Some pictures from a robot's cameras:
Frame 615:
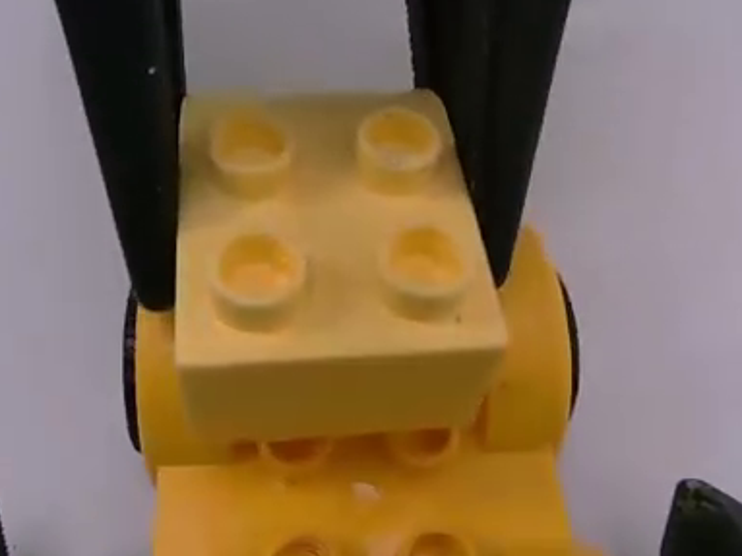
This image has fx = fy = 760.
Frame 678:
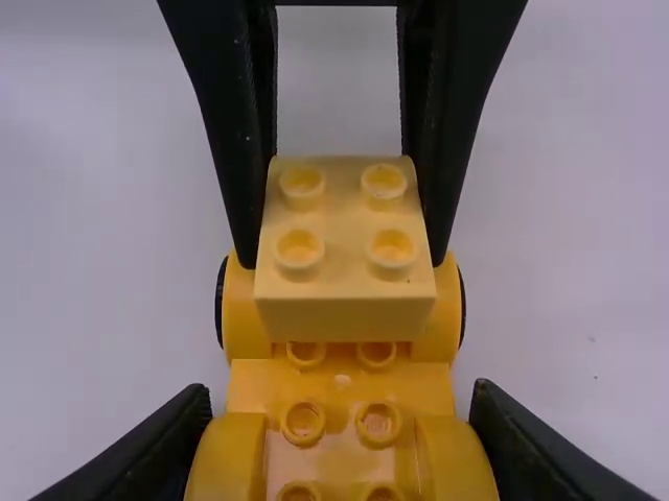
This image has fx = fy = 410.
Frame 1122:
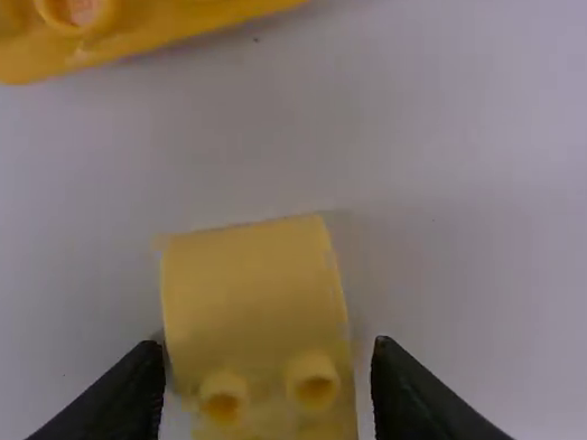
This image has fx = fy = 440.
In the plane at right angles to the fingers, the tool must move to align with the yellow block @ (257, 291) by 0.1 in left and 1.0 in up.
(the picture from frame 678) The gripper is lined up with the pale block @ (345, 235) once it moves 0.0 in right and 1.7 in up.
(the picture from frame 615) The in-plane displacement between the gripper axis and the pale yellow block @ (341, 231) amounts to 0.0 in right and 1.5 in up.
